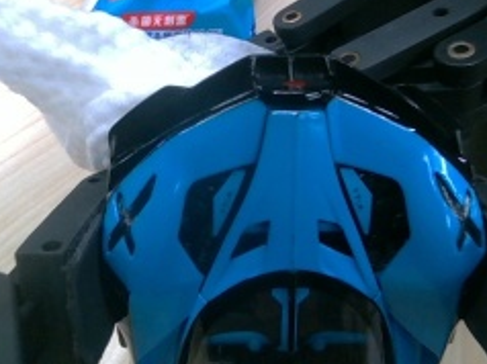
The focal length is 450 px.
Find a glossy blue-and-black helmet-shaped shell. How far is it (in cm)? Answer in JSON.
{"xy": [293, 228], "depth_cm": 6.6}
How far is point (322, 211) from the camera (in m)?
0.066
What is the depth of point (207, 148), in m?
0.067
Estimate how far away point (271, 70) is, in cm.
6.8
